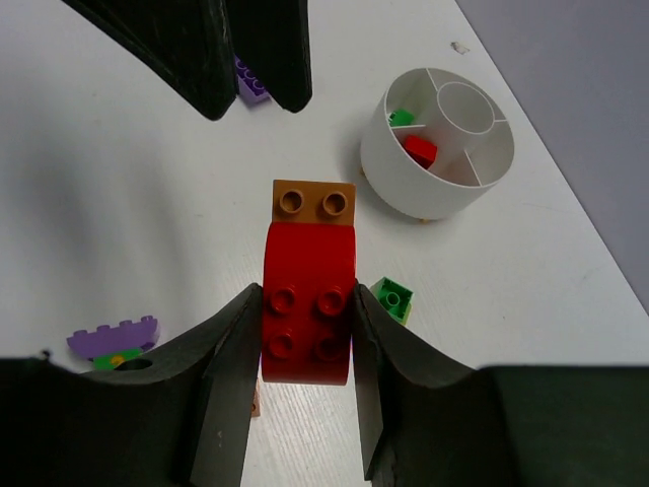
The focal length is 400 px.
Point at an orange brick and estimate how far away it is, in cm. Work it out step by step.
Location: (300, 202)
Endpoints: (273, 200), (354, 205)
Size in the image = √((354 - 273)² + (205 - 200)²) = 81 px
Physical size ≈ 3.0 cm
Distance = focal length · physical size / size in the image = 400 · 3.0 / 81 = 14.8 cm
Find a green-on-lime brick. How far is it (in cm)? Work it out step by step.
Location: (392, 296)
Endpoints: (379, 281), (410, 312)
Size in the image = √((410 - 379)² + (312 - 281)²) = 44 px
Physical size ≈ 4.1 cm
Distance = focal length · physical size / size in the image = 400 · 4.1 / 44 = 37.3 cm
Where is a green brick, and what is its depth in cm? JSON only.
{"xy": [400, 117], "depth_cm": 42.7}
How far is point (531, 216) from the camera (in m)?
0.514
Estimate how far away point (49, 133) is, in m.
0.378
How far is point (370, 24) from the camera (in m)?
0.568
